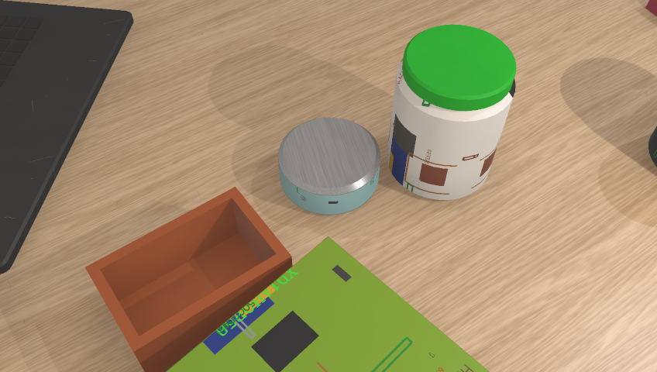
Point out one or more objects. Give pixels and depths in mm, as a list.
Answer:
- jar (449, 110): 456 mm
- bin (188, 276): 487 mm

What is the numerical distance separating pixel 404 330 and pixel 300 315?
6.7 cm

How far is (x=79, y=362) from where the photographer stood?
44.7 cm

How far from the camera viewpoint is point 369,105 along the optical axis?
0.606 meters

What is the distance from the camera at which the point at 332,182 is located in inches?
19.83

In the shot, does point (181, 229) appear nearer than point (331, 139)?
Yes

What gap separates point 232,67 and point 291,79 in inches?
2.46

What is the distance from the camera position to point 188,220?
18.18 inches

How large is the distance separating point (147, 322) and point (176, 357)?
0.041 m

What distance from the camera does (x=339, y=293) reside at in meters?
0.421

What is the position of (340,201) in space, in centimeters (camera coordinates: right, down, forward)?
(1.0, 1.3, 50.9)

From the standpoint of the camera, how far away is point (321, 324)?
0.407 m

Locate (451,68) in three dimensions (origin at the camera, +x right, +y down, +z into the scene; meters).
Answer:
(0.089, -0.085, 0.461)

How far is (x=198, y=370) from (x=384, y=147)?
27.0cm

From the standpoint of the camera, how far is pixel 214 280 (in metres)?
0.485

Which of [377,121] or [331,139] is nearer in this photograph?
[331,139]

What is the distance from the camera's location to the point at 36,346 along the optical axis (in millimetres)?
455

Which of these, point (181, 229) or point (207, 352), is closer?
point (207, 352)
